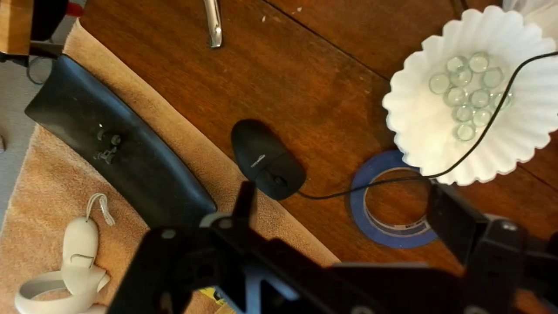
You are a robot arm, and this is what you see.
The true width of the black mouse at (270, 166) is 5.8 cm.
